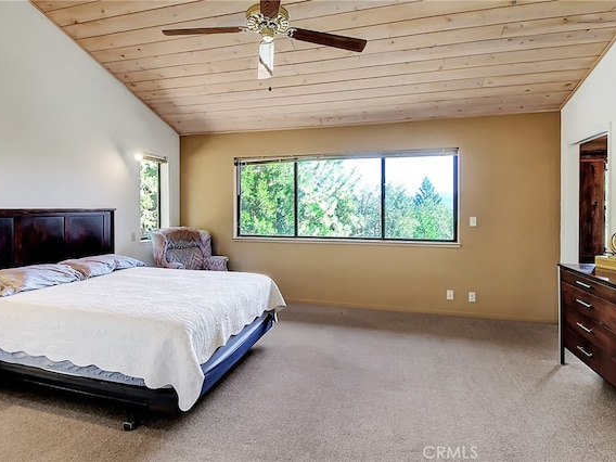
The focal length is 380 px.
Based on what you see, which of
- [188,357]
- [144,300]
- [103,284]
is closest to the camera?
[188,357]

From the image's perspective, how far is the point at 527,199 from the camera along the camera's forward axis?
438 cm

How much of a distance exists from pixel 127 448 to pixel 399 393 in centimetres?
176

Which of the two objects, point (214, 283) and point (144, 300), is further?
point (214, 283)

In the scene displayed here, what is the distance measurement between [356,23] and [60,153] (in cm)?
309

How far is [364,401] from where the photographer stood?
2555mm

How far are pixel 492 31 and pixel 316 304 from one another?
359 cm

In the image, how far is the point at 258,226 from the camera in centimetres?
547

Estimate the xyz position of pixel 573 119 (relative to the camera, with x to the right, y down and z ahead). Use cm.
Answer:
(275, -116, 397)

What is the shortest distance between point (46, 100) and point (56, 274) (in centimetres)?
173

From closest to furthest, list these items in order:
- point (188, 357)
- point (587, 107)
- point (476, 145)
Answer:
point (188, 357) < point (587, 107) < point (476, 145)

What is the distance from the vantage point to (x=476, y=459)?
6.48 ft

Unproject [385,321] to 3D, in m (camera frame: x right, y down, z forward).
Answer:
(0.90, 1.05, 4.37)

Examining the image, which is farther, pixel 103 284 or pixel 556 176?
pixel 556 176

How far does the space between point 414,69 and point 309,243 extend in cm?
248

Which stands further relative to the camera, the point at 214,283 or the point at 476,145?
the point at 476,145

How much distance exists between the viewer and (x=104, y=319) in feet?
7.37

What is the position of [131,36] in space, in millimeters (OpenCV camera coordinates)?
(-1732, -1912, 3645)

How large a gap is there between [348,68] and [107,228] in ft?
10.4

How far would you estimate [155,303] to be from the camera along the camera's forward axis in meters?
2.53

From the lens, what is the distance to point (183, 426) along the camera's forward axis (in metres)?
2.24

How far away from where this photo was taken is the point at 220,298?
108 inches

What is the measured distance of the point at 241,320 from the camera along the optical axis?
287 cm
